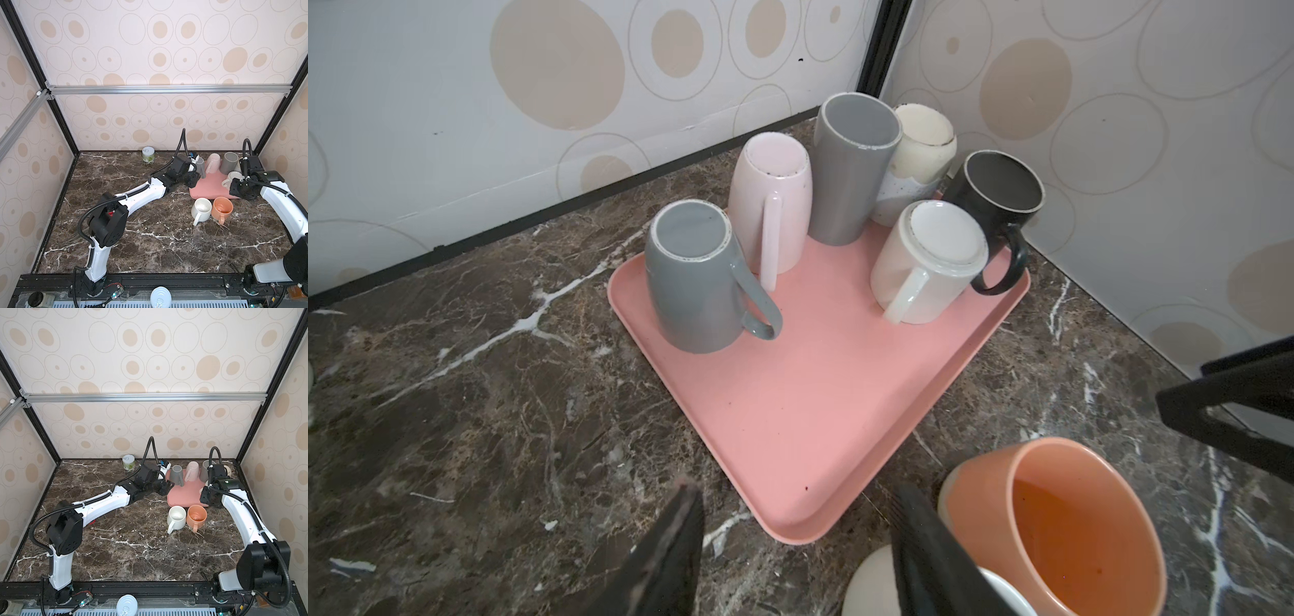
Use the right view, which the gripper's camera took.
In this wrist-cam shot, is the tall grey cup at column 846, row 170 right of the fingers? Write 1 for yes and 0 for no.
1

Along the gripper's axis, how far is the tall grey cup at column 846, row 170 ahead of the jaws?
Approx. 26.2 cm.

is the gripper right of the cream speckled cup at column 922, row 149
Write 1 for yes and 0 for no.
0

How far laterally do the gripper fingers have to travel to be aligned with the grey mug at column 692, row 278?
Just about 6.6 cm left.

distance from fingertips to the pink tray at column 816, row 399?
I estimate 20.2 cm.

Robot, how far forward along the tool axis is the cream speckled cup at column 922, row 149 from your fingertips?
30.0 cm more.

